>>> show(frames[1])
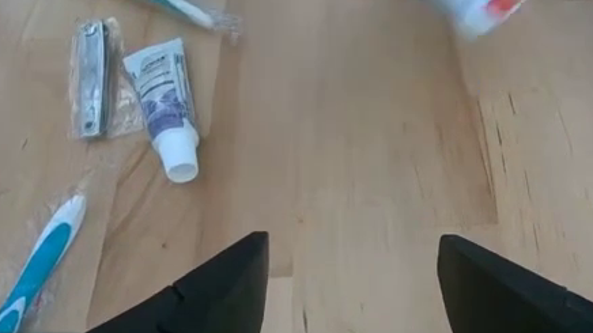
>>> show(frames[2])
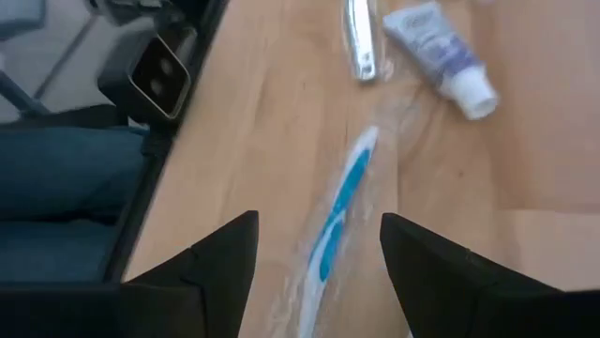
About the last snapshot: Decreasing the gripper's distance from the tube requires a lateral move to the right.
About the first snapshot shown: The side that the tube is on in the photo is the left.
